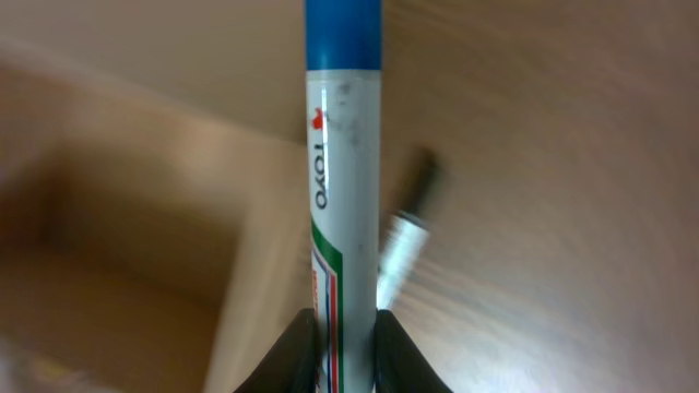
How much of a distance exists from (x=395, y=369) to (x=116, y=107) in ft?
0.872

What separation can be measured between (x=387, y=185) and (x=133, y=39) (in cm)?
19.7

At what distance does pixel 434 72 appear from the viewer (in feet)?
0.708

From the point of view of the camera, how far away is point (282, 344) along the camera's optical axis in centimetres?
7.1

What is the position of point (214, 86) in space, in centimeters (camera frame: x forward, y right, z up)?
(23.5, -8.8, 7.2)

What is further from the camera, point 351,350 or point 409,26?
point 409,26

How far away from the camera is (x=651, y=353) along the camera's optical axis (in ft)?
0.722

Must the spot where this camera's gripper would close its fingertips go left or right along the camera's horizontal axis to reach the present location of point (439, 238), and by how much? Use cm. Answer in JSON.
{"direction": "right", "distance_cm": 6.0}

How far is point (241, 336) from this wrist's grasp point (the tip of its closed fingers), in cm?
19.2

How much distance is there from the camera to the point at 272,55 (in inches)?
8.95

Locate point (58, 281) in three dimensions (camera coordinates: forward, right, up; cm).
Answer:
(23.1, -18.9, -5.7)

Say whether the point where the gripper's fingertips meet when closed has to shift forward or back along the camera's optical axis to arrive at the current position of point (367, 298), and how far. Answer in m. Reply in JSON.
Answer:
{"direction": "back", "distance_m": 0.018}

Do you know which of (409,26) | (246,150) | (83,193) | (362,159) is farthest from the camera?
(83,193)

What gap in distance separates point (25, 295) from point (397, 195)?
0.231 m

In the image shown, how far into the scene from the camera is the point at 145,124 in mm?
244

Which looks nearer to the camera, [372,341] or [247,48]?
[372,341]

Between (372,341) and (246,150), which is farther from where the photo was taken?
(246,150)

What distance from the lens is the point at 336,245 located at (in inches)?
2.89

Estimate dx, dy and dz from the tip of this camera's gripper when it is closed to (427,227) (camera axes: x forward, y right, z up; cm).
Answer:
(13.4, 5.3, 1.4)

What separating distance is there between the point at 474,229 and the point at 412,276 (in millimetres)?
50

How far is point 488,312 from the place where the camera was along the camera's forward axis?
23.1cm

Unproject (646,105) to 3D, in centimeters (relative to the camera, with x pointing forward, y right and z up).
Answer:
(20.2, 17.3, 5.2)

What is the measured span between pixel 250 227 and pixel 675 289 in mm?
270

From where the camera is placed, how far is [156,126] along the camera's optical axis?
0.243m

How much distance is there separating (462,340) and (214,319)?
17.4cm

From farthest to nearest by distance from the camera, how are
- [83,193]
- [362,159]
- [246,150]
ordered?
1. [83,193]
2. [246,150]
3. [362,159]

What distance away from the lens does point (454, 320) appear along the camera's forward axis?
234 millimetres
